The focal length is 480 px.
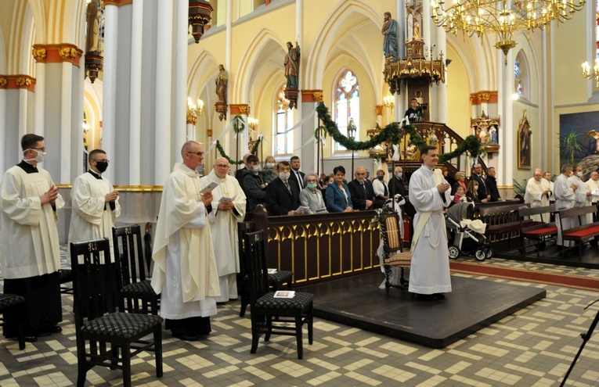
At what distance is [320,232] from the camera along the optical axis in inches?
261

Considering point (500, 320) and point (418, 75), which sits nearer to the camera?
point (500, 320)

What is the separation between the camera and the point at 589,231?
9.34 metres

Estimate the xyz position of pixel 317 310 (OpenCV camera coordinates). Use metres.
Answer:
(0.20, 1.28, 5.21)

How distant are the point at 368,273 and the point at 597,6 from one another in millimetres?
17216

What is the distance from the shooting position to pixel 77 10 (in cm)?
1106

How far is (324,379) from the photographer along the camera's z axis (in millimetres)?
3508

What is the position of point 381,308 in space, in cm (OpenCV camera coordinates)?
(89, 125, 519)

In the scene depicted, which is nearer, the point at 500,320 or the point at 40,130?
the point at 500,320

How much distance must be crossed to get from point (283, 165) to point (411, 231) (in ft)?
13.7

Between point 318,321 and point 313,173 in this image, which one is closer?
point 318,321

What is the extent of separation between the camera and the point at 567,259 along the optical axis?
859 centimetres

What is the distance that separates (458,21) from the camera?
10.3 metres

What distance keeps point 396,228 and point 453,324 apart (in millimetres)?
1760

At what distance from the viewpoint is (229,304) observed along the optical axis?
19.0 ft

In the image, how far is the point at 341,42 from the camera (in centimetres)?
1989

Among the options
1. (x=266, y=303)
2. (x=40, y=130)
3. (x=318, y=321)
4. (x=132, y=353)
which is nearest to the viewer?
(x=132, y=353)

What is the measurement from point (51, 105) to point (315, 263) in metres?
7.91

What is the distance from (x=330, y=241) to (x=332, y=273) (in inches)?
17.7

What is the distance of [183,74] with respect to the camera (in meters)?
7.73

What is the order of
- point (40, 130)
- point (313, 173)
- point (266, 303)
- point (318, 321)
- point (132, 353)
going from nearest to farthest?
1. point (132, 353)
2. point (266, 303)
3. point (318, 321)
4. point (313, 173)
5. point (40, 130)

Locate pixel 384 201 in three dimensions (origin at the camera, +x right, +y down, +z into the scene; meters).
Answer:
(1.66, 0.15, 9.41)

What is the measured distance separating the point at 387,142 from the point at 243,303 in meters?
4.12
